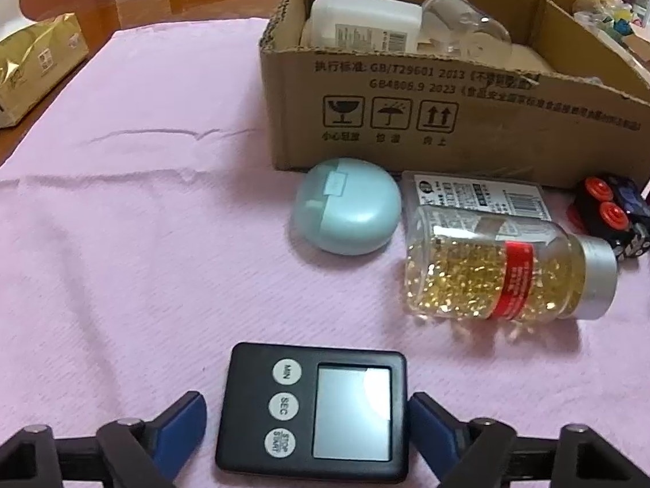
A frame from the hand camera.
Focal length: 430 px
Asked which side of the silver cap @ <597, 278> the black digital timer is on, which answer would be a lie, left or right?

right

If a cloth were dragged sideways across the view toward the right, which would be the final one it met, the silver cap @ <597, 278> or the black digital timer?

the silver cap

